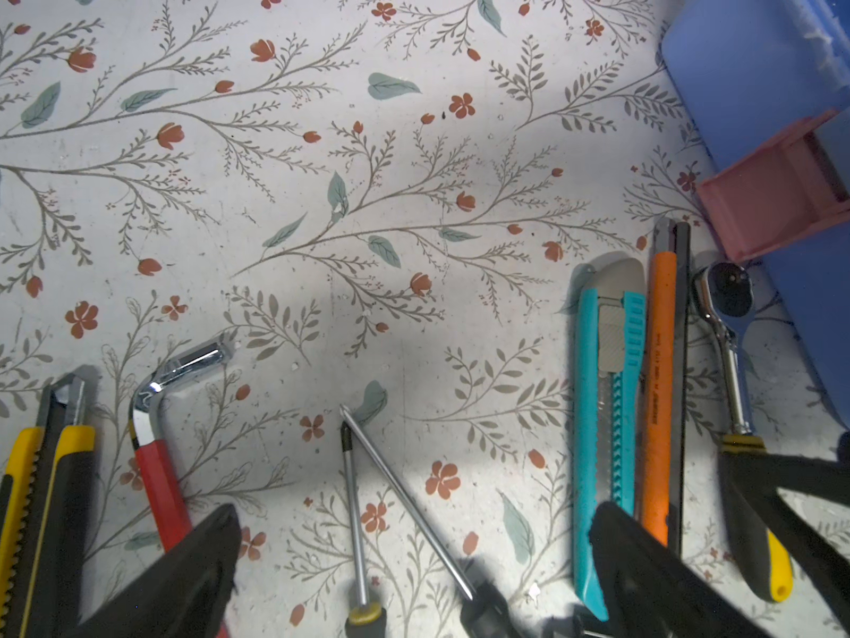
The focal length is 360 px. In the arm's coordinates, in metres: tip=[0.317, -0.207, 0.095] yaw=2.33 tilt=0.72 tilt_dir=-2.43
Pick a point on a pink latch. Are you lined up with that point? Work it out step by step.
Pink latch: pixel (782, 198)
Going straight down, the gripper lands at: (405, 477)
Error right in the image ~ 0.188 m
Error up in the image ~ 0.124 m
Image right, in the arm's axes = (cos(yaw), sin(yaw)) = (cos(2.33), sin(2.33)) = (-0.688, 0.725)
Image up, in the arm's axes = (-sin(yaw), cos(yaw)) = (-0.725, -0.688)
Move = error right * image right + error up * image up = 0.188 * (-0.688, 0.725) + 0.124 * (-0.725, -0.688) = (-0.219, 0.051) m
Goal = tip + move = (0.317, -0.207) + (-0.219, 0.051) = (0.098, -0.156) m
Length of the move = sqrt((-0.219)**2 + 0.051**2) = 0.225 m
Lined up (within 0.02 m)? 0.225 >= 0.02, so no
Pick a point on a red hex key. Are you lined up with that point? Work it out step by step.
Red hex key: pixel (155, 469)
Going straight down, the gripper lands at: (405, 477)
Error right in the image ~ -0.113 m
Error up in the image ~ 0.006 m
Image right, in the arm's axes = (cos(yaw), sin(yaw)) = (cos(2.33), sin(2.33)) = (-0.688, 0.725)
Image up, in the arm's axes = (-sin(yaw), cos(yaw)) = (-0.725, -0.688)
Move = error right * image right + error up * image up = -0.113 * (-0.688, 0.725) + 0.006 * (-0.725, -0.688) = (0.073, -0.086) m
Goal = tip + move = (0.317, -0.207) + (0.073, -0.086) = (0.390, -0.293) m
Length of the move = sqrt(0.073**2 + (-0.086)**2) = 0.113 m
Lined up (within 0.02 m)? 0.113 >= 0.02, so no
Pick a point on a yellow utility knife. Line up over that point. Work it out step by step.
Yellow utility knife: pixel (36, 498)
Going straight down, the gripper lands at: (405, 477)
Error right in the image ~ -0.162 m
Error up in the image ~ -0.005 m
Image right, in the arm's axes = (cos(yaw), sin(yaw)) = (cos(2.33), sin(2.33)) = (-0.688, 0.725)
Image up, in the arm's axes = (-sin(yaw), cos(yaw)) = (-0.725, -0.688)
Move = error right * image right + error up * image up = -0.162 * (-0.688, 0.725) + (-0.005) * (-0.725, -0.688) = (0.115, -0.114) m
Goal = tip + move = (0.317, -0.207) + (0.115, -0.114) = (0.432, -0.321) m
Length of the move = sqrt(0.115**2 + (-0.114)**2) = 0.162 m
Lined up already (within 0.02 m)? 0.162 >= 0.02, so no
